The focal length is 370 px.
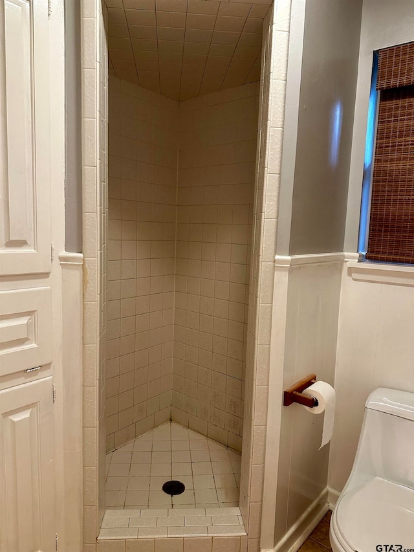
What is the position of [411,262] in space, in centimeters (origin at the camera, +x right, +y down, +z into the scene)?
(91, -6, 167)

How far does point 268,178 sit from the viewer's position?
1404 millimetres

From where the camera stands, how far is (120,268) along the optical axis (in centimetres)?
222

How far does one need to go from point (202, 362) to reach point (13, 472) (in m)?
1.36

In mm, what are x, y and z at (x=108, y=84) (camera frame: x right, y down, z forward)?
(-533, -1041, 2039)

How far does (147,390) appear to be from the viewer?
8.14 feet

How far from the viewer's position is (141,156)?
2271 millimetres

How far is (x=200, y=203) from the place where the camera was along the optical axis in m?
2.42

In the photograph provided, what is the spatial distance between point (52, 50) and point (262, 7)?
76 centimetres

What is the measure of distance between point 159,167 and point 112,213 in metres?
0.48

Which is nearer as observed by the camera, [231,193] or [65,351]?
[65,351]

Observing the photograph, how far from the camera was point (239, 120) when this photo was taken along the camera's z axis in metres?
2.19

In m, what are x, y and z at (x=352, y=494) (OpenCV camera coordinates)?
(0.55, 0.82, 1.42)

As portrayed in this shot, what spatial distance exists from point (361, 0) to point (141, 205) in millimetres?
1494

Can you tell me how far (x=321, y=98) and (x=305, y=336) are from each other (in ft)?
3.21

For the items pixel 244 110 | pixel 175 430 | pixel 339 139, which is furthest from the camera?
pixel 175 430

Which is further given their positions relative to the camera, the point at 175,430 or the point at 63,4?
the point at 175,430

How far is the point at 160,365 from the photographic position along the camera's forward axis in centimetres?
257

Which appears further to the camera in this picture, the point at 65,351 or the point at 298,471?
the point at 298,471

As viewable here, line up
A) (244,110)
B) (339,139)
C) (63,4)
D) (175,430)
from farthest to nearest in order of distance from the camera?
(175,430) > (244,110) > (339,139) > (63,4)

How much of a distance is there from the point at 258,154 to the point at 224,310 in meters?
1.10

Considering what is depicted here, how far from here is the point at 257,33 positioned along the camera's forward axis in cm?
152

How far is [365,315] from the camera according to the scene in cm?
179
